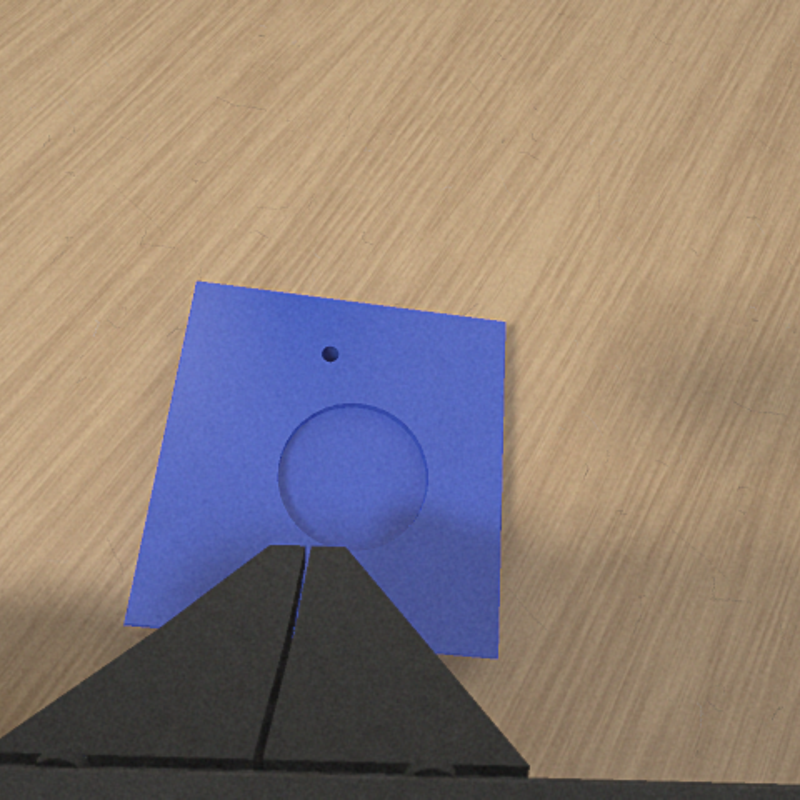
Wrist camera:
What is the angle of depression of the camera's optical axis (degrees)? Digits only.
68
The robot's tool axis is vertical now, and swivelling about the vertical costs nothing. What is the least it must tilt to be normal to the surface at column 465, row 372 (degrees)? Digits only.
0
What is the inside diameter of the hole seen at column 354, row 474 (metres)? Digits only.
0.04
